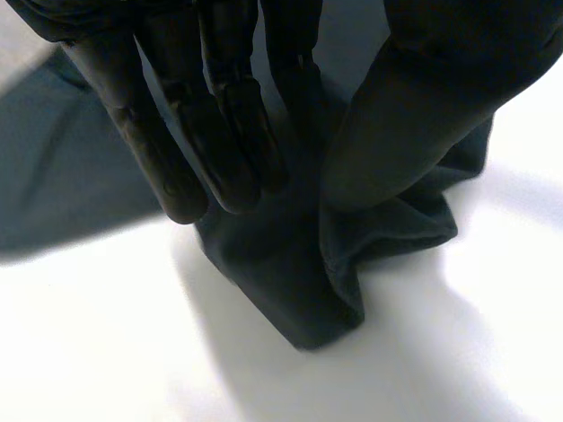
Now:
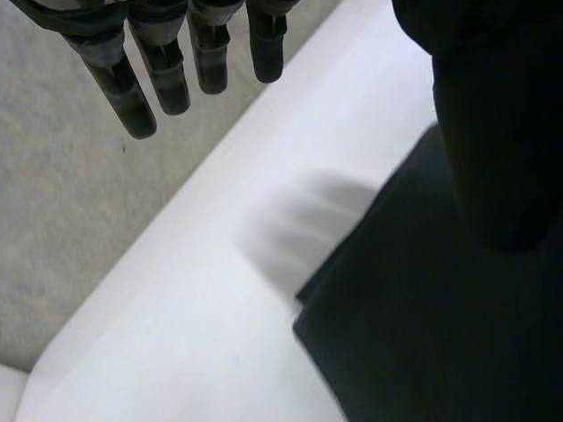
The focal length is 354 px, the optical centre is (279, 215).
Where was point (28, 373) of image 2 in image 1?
out of view
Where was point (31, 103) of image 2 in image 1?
out of view
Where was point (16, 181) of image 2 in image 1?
out of view
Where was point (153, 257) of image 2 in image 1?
out of view
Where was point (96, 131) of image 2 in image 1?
out of view
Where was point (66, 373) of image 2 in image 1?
out of view
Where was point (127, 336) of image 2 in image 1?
out of view
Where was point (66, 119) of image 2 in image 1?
out of view
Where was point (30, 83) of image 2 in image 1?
out of view
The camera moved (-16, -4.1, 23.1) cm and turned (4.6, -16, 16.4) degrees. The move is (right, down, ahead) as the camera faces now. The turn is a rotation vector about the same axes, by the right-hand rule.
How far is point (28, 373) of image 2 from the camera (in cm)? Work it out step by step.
Match in image 1: out of view, so can't triangulate
Depth by eye ≈ 52.5 cm
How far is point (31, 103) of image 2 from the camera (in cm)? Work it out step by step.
Match in image 1: out of view, so can't triangulate
Depth by eye ≈ 45.1 cm
